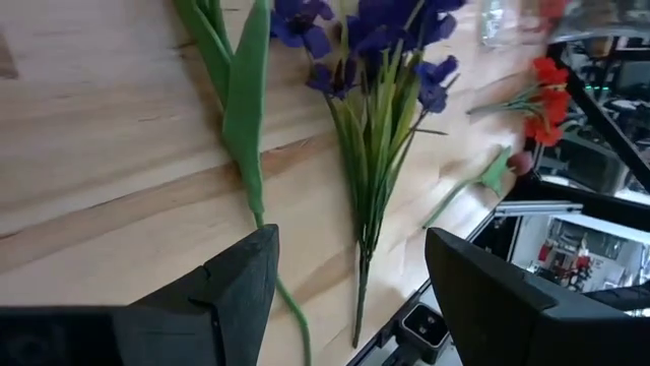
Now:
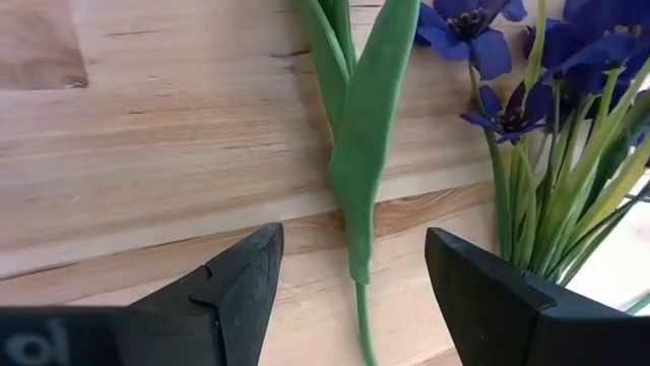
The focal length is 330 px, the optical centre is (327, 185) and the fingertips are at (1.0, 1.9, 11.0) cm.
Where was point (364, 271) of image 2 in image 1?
[259, 203]
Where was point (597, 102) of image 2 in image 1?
[383, 70]
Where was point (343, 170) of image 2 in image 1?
[234, 131]
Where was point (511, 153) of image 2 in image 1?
[342, 108]
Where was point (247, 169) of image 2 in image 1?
[158, 136]
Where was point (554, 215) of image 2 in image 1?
[374, 148]
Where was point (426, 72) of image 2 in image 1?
[276, 56]
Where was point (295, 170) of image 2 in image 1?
[195, 134]
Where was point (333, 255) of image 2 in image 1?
[234, 197]
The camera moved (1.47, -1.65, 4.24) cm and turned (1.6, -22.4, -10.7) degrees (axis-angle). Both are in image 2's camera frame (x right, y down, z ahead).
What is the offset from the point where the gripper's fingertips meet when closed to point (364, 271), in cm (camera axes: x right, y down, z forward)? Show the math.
Same point in image 1: (259, 203)
Lens distortion: small
Without the rotation = (259, 203) rotated by (-1.6, 22.4, 10.7) degrees = (386, 211)
Parallax in y = 211 - 271 = -60 px
Pixels from centre = 211 - 185 = 26 px
Depth = (focal length * move down - pixels from centre * move ahead) / parallax = (330 * (-1.65) - 26 * 4.24) / (-60) = (-544.5 - 110.24) / (-60) = -654.74 / (-60) = 10.9 cm
Right of the camera = (x - centre x) * depth / focal length = (364 - 327) * 10.9 / 330 = 1.2 cm
Down from the camera = (y - centre y) * depth / focal length = (271 - 185) * 10.9 / 330 = 2.8 cm
From the fingertips = (right, down, depth) - fingertips = (1.2, 2.8, 10.9) - (1.0, 1.9, 11.0) = (0.2, 0.9, -0.1) cm
Between the fingers? yes
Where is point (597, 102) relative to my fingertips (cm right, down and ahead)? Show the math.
Same point in image 1: (383, 70)
Lens distortion: too large to triangulate
Depth ~ 11.5 cm
Right of the camera ~ 9.6 cm
Down from the camera ~ -3.0 cm
From the fingertips = (right, down, depth) - fingertips = (9.6, -3.0, 11.5) - (1.0, 1.9, 11.0) = (8.6, -4.9, 0.5) cm
Between the fingers? no
